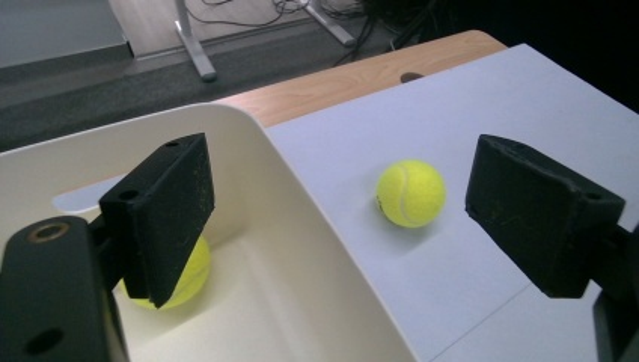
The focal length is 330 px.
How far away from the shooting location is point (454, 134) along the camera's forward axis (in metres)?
0.433

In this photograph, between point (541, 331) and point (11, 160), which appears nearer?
point (11, 160)

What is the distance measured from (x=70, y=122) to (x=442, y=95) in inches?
55.47

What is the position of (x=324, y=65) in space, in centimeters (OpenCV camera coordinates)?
(2.8, -59.0, 167.3)

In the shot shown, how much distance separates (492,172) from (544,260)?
0.026 metres

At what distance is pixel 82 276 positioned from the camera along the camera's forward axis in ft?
0.175

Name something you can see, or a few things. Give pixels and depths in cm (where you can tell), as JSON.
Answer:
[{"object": "binned ball", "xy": [187, 275]}, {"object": "table ball", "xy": [410, 193], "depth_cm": 29.5}]

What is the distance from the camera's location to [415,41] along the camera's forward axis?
64.25 inches

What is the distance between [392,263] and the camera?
31.1cm

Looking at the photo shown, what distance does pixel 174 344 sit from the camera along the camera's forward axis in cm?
25.2

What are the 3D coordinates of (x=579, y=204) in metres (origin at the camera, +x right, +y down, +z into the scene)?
(0.053, 0.005, 0.066)

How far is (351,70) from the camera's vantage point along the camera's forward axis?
0.538 m

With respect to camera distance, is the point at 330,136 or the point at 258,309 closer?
the point at 258,309

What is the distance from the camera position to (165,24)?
1.769m

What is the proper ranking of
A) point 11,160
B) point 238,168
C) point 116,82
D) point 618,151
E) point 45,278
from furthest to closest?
point 116,82 > point 618,151 > point 238,168 > point 11,160 > point 45,278

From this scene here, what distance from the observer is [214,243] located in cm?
30.3

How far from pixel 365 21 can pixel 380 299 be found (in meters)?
2.111

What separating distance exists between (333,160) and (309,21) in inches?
71.43
